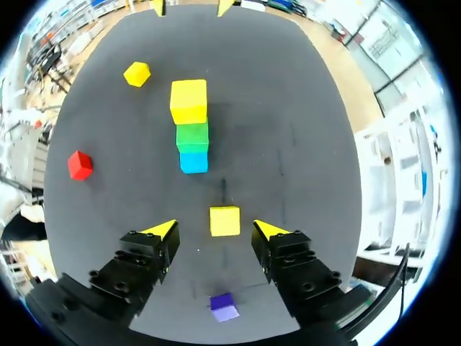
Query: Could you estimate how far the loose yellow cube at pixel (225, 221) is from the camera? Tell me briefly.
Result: Maybe 15.2 cm.
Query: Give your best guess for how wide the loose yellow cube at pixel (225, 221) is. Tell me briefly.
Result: 3.2 cm
